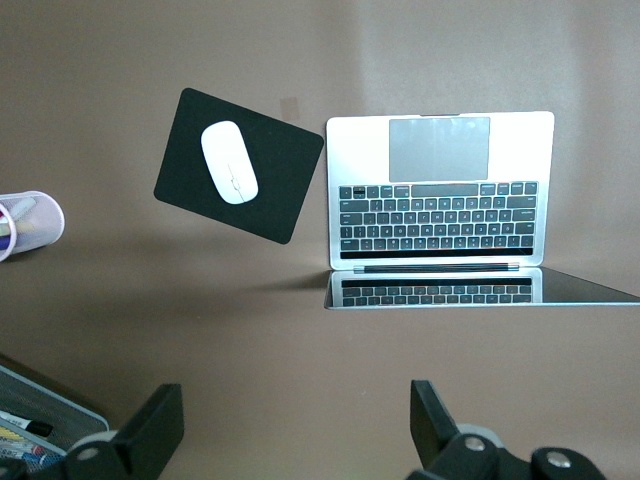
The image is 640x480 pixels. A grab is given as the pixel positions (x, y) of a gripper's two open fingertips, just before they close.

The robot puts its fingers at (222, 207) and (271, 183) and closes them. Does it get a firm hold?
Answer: No

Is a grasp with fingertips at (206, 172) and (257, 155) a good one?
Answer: Yes

